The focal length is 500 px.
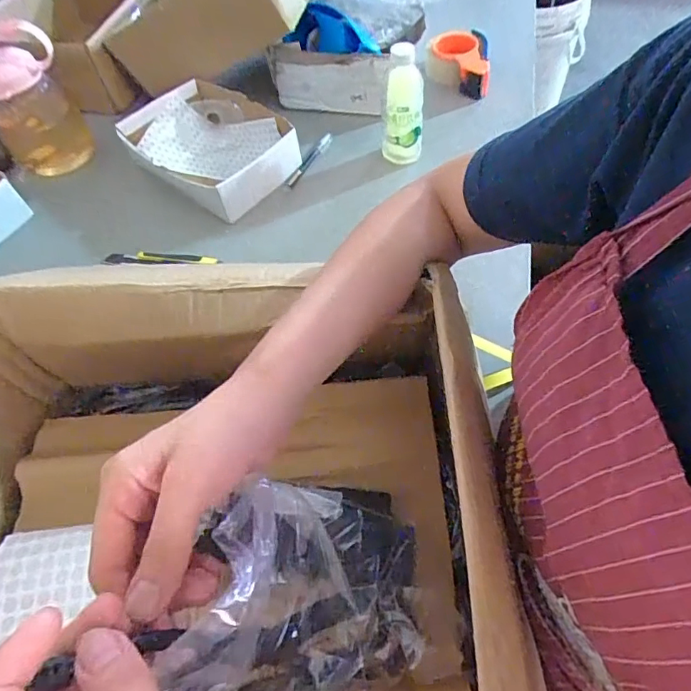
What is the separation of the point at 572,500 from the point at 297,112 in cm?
80.1

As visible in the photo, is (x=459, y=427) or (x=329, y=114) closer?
(x=459, y=427)

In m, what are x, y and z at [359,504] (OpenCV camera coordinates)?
(0.011, 0.111, 0.364)

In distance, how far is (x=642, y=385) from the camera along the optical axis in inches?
7.80

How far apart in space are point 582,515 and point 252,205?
2.039 feet

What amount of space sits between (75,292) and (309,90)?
57.9 centimetres

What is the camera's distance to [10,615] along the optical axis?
379mm

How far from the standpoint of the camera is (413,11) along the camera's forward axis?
81.6 cm

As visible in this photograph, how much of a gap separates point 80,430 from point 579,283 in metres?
0.424

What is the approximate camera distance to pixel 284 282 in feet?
1.374

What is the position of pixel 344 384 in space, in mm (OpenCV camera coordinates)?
(-1, 34, 452)

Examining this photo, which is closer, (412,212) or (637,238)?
(637,238)

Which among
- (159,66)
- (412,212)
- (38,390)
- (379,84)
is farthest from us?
(159,66)

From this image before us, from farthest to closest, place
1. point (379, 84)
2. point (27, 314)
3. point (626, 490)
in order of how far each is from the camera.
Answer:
1. point (379, 84)
2. point (27, 314)
3. point (626, 490)

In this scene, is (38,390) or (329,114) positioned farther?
(329,114)

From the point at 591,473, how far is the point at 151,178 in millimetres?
760

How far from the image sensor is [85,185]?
0.785 metres

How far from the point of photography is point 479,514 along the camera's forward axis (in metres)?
0.285

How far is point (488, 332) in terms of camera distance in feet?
2.204

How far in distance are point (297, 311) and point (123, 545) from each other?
16.0 cm

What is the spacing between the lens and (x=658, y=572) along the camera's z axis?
18.7 cm

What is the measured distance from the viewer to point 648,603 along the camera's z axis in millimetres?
195

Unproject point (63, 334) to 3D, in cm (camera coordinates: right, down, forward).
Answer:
(-23.0, -1.0, 42.2)
